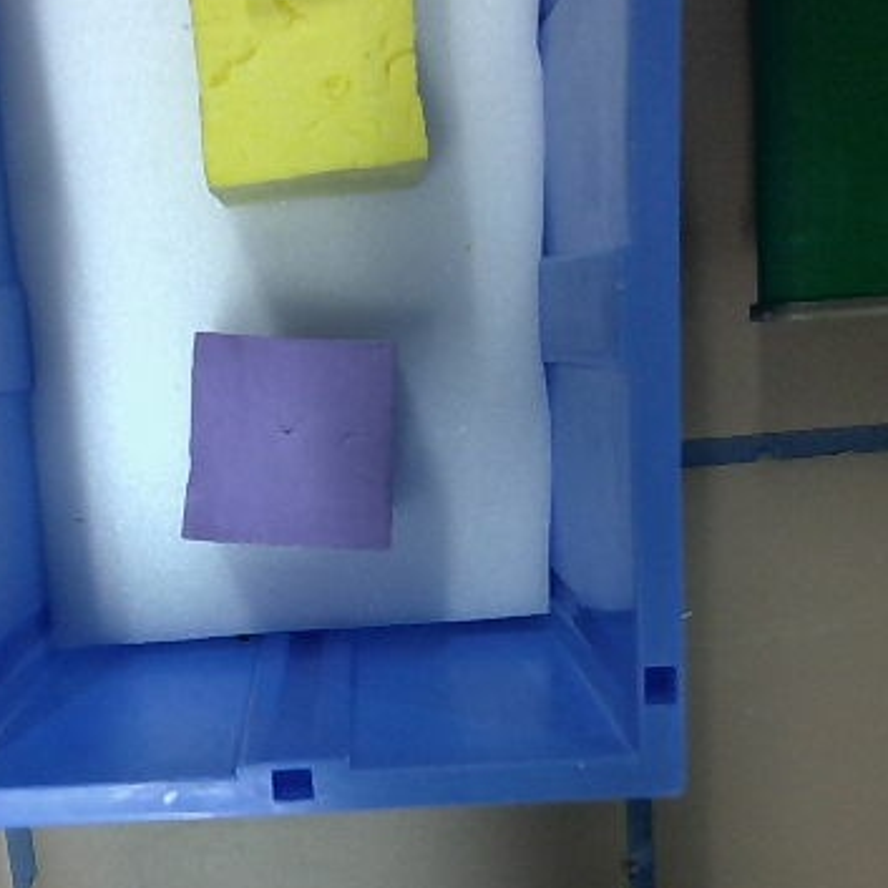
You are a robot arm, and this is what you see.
The purple block at (x=290, y=438): how wide, in cm? Roughly is fine. Tell me briefly.
I'd say 6 centimetres.
Give me the direct distance from the purple block at (x=290, y=438) to the yellow block at (x=305, y=74). Answer in cm. Roughly is fine. Tell me briefly.
roughly 10 centimetres
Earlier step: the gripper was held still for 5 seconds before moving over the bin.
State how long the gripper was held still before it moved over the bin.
The gripper was held still for 5 seconds.
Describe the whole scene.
A blue plastic bin with a white liner holds a purple block and a yellow block with a dented surface. The bin sits on a brownish-grey surface marked with blue strips. Part of a dark green object is visible at the upper right.
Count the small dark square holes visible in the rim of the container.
There are two small dark square holes visible in the rim.
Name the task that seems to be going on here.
Picking or placing foam-like blocks
